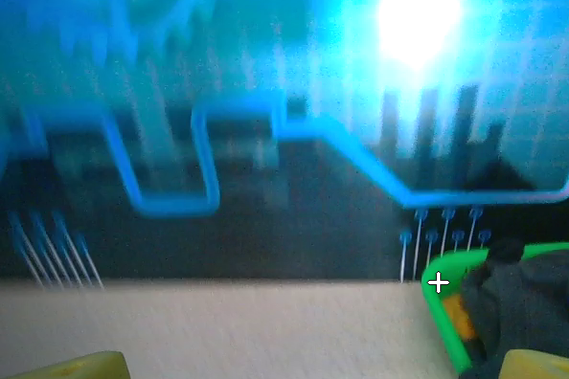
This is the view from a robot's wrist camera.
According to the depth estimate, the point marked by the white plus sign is 18in from the camera.
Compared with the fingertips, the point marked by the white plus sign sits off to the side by 6in right.
